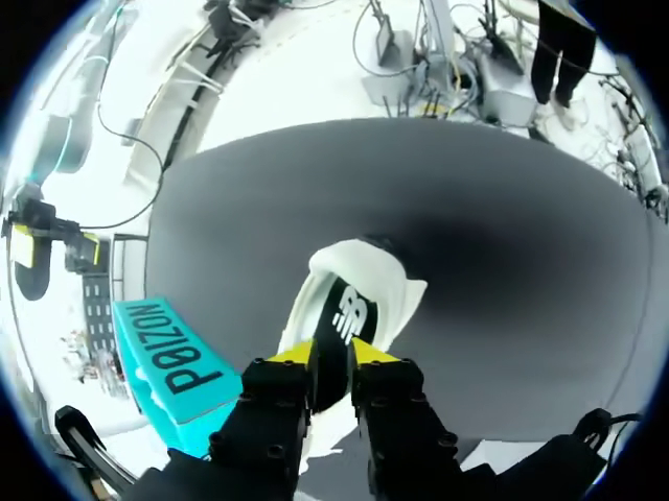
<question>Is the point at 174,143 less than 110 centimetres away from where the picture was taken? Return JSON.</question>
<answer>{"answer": false}</answer>
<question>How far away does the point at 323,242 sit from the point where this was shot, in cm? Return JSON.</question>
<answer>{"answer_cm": 25.6}</answer>
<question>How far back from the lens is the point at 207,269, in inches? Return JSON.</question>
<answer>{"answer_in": 14.1}</answer>
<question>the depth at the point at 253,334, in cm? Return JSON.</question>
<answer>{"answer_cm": 30.1}</answer>
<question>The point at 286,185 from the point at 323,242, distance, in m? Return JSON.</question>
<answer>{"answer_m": 0.101}</answer>
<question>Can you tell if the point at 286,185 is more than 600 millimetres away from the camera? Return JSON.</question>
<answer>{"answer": false}</answer>
